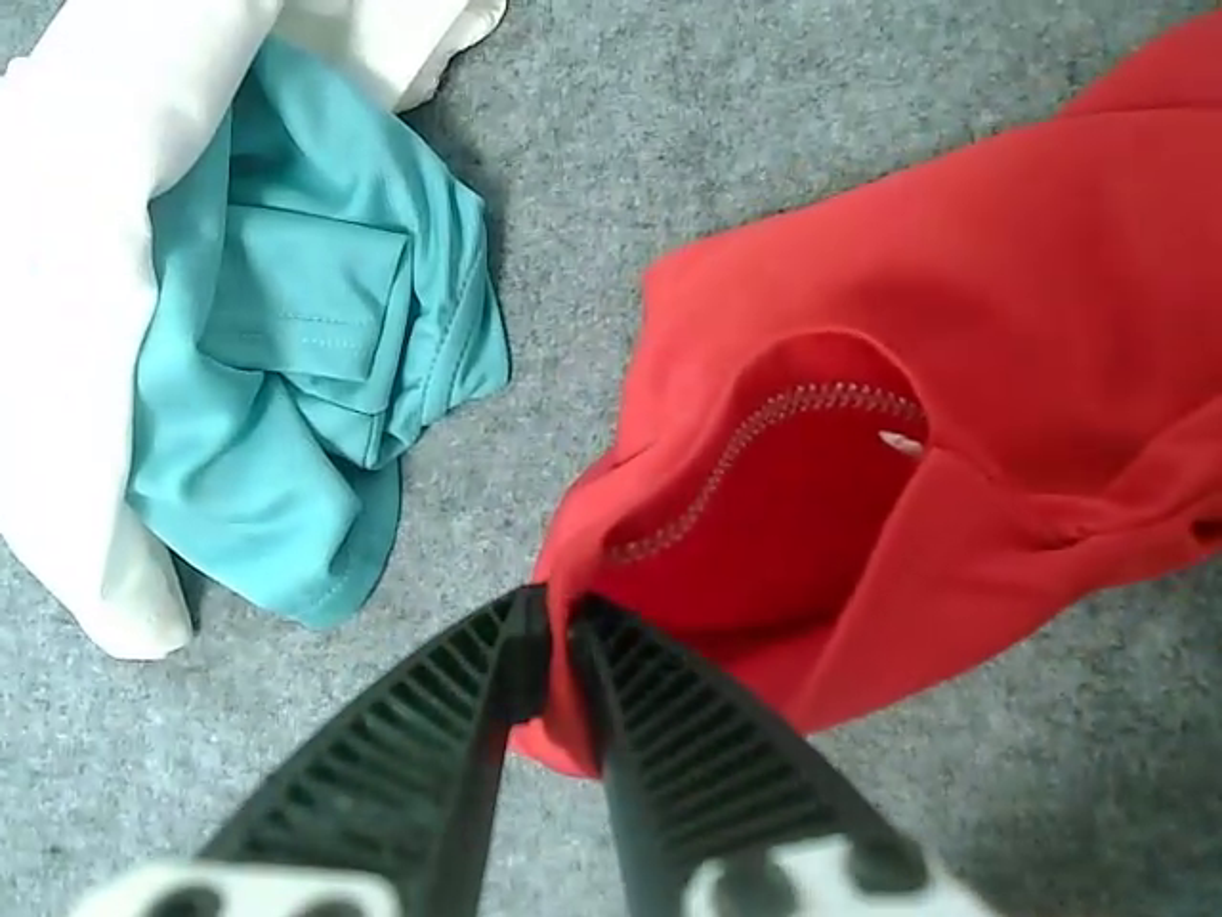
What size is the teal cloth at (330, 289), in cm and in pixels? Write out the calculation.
Actual size ≈ 14.0 cm
Endpoints: (167, 542), (424, 144)
Apparent size = √((424 - 167)² + (542 - 144)²) = 474 px
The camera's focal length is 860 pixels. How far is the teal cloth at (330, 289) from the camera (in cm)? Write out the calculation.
Depth = focal length × actual size / apparent size = 860 × 14.0 / 474 = 25.4 cm
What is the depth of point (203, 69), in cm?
21.1
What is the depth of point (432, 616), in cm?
26.8
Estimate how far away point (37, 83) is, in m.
0.210
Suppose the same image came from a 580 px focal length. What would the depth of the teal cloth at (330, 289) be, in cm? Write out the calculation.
Depth = focal length × actual size / apparent size = 580 × 14.0 / 474 = 17.1 cm
